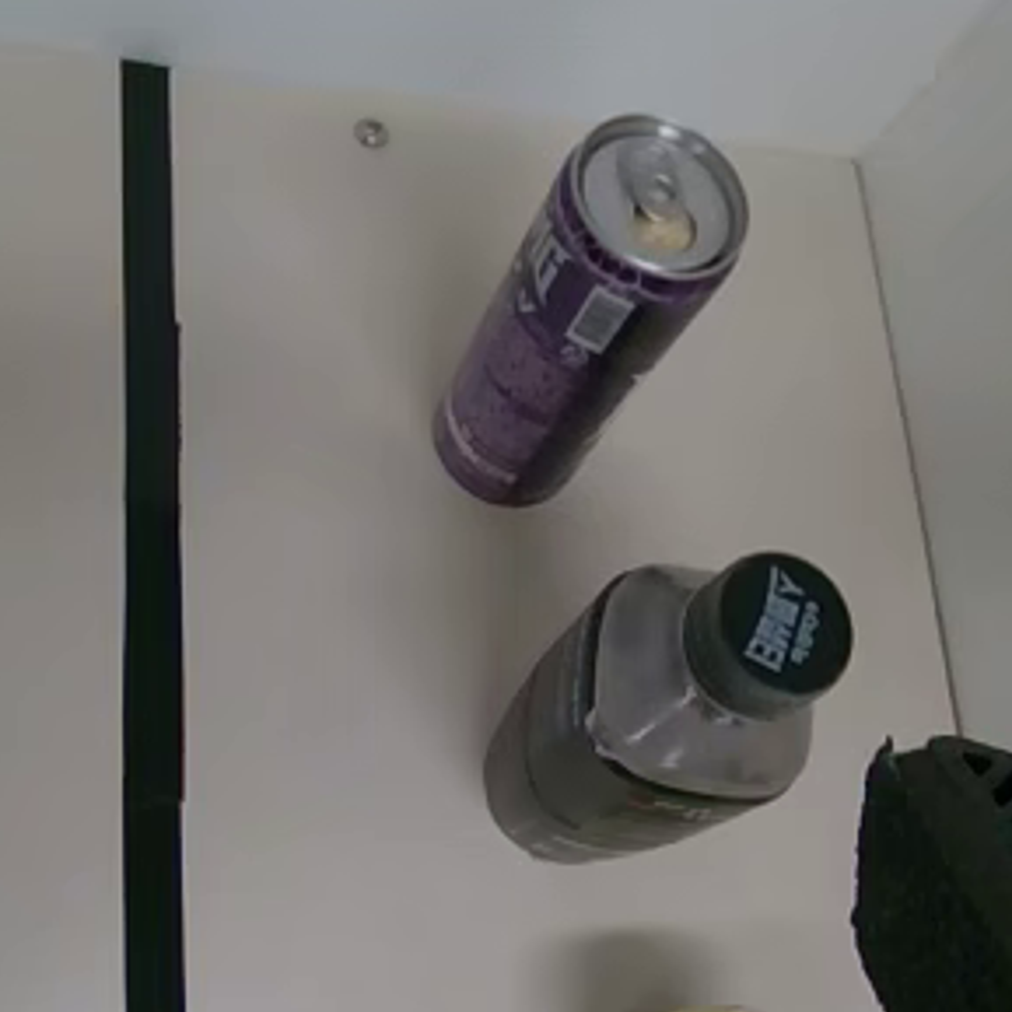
> What would you say the width of the can located at (632, 243) is? [millimetres] No need to be exact. Leave out the unit.
52
> What's the depth to the bottle located at (663, 723)? [millimetres] No need to be exact. Leave out the unit.
363
